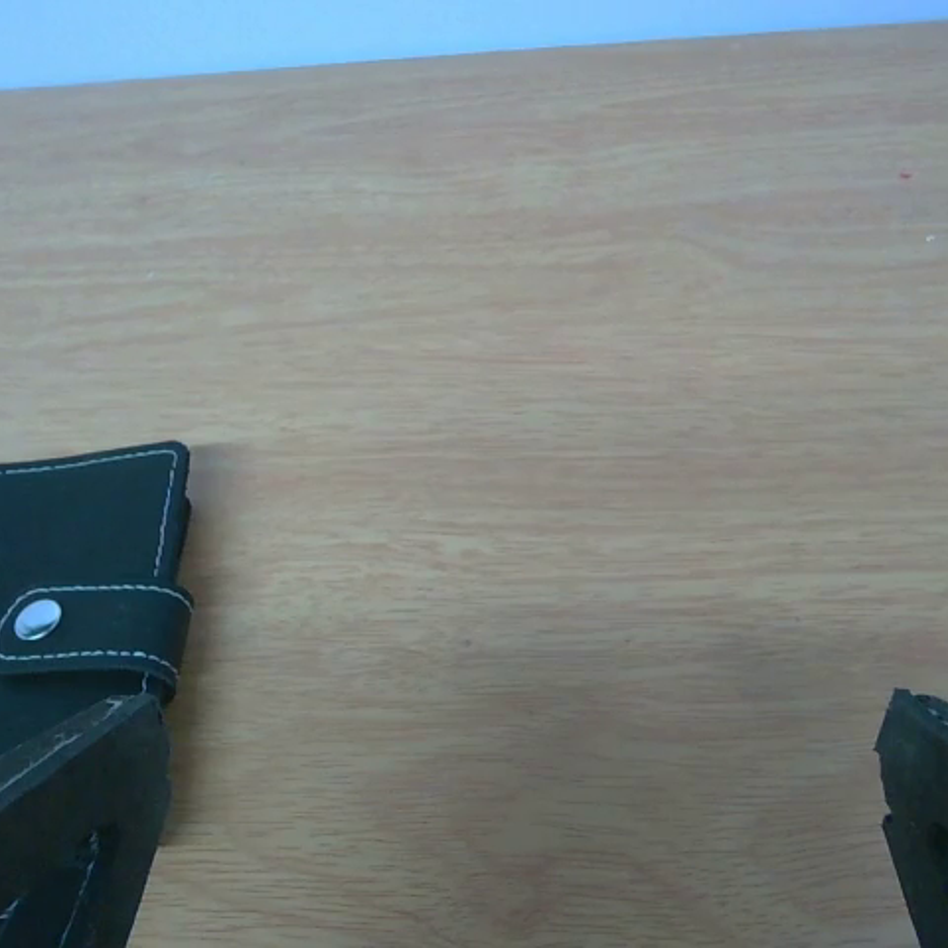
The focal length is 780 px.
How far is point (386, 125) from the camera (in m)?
0.343
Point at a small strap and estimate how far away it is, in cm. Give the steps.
Location: (129, 627)
Opposite edges: (0, 619), (185, 640)
Span in the image = √((185 − 0)² + (640 − 619)²) = 186 px
True span ≈ 4.0 cm
Distance from the camera = focal length × true span / span in the image = 780 × 4.0 / 186 = 16.8 cm
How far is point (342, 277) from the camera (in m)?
0.272
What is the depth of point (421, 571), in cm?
19.0
